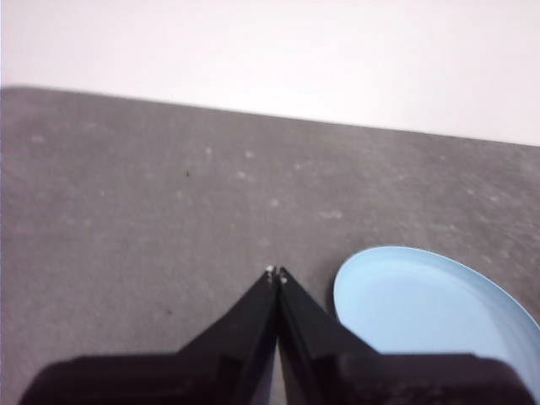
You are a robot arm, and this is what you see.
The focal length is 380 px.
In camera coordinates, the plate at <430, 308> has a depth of 15 inches.
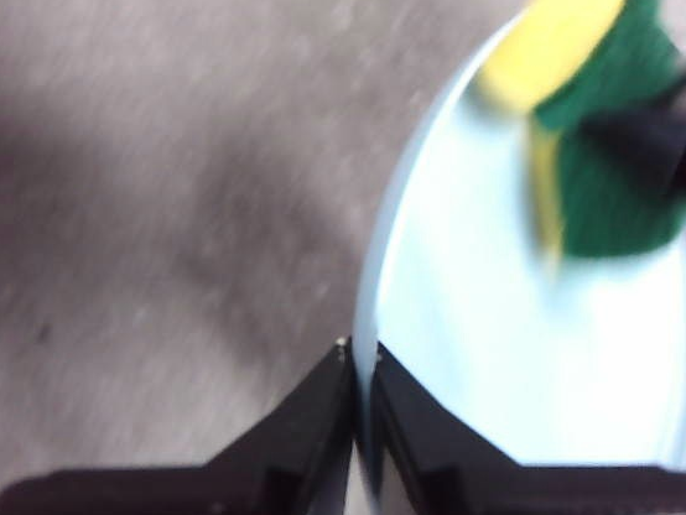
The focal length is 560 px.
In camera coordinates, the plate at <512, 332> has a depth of 7 inches.
